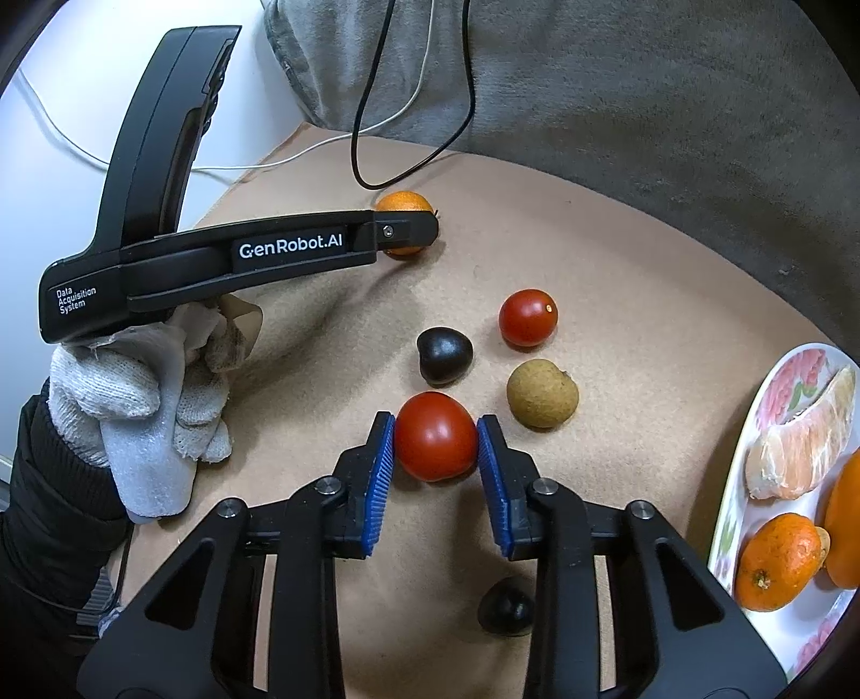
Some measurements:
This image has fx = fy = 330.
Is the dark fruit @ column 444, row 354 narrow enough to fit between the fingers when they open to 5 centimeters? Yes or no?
yes
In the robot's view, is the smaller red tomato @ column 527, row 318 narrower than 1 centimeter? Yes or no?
no
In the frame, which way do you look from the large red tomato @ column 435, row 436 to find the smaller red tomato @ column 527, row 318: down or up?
up
